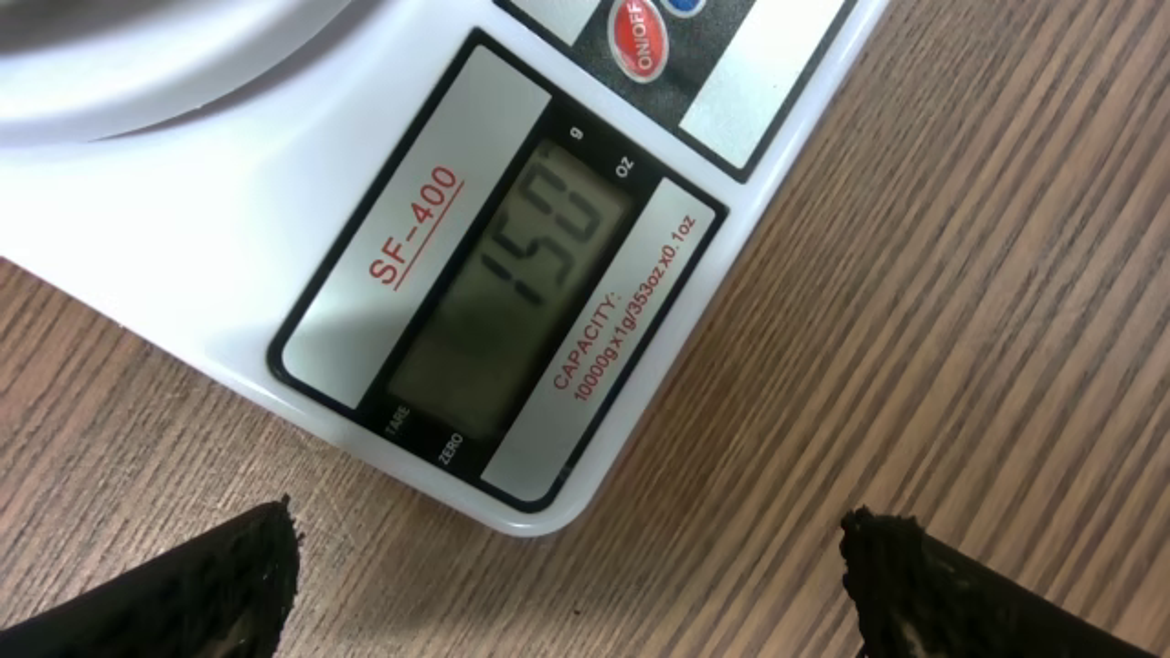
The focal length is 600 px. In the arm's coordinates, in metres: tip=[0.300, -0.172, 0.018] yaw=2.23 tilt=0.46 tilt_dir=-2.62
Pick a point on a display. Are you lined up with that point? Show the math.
Display: at (472, 362)
Where the gripper would land: (577, 513)
Error right in the picture ≈ -0.019 m
Error up in the picture ≈ 0.028 m
Picture right, in the arm's axes = (cos(yaw), sin(yaw)) = (cos(2.23), sin(2.23)) = (-0.612, 0.790)
Picture up, in the arm's axes = (-sin(yaw), cos(yaw)) = (-0.790, -0.612)
Move = error right · picture right + error up · picture up = -0.019 · (-0.612, 0.790) + 0.028 · (-0.790, -0.612) = (-0.010, -0.032) m
Goal = tip + move = (0.300, -0.172) + (-0.010, -0.032) = (0.290, -0.204) m
Distance to move = √((-0.010)² + (-0.032)²) = 0.034 m
Lined up (within 0.02 m)? 0.034 ≥ 0.02, so no
